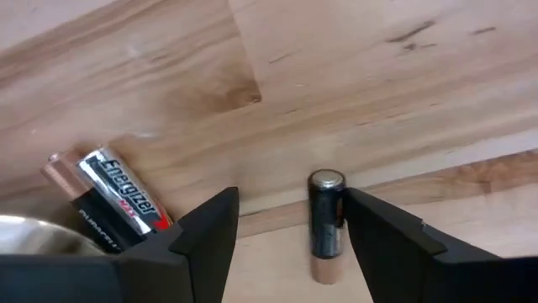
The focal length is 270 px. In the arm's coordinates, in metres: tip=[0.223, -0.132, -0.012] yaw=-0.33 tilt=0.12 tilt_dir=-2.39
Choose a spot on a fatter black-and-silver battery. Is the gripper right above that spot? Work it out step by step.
Fatter black-and-silver battery: at (109, 200)
Where the gripper would land: (295, 186)
Offset right in the picture ≈ -0.078 m
Offset up in the picture ≈ -0.001 m
Picture right, in the arm's axes = (cos(yaw), sin(yaw)) = (cos(-0.33), sin(-0.33)) = (0.946, -0.324)
Picture up, in the arm's axes = (-sin(yaw), cos(yaw)) = (0.324, 0.946)
Move = offset right × picture right + offset up × picture up = -0.078 × (0.946, -0.324) + (-0.001) × (0.324, 0.946) = (-0.074, 0.024) m
New position = tip + move = (0.223, -0.132) + (-0.074, 0.024) = (0.149, -0.108) m
Distance to move = √((-0.074)² + 0.024²) = 0.078 m
Lined up (within 0.02 m)? 0.078 ≥ 0.02, so no
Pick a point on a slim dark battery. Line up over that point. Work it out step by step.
Slim dark battery: at (324, 223)
Where the gripper would land: (295, 186)
Offset right in the picture ≈ 0.012 m
Offset up in the picture ≈ -0.011 m
Picture right, in the arm's axes = (cos(yaw), sin(yaw)) = (cos(-0.33), sin(-0.33)) = (0.946, -0.324)
Picture up, in the arm's axes = (-sin(yaw), cos(yaw)) = (0.324, 0.946)
Move = offset right × picture right + offset up × picture up = 0.012 × (0.946, -0.324) + (-0.011) × (0.324, 0.946) = (0.008, -0.014) m
New position = tip + move = (0.223, -0.132) + (0.008, -0.014) = (0.231, -0.146) m
Distance to move = √(0.008² + (-0.014)²) = 0.016 m
Lined up already (within 0.02 m)? 0.016 < 0.02, so yes
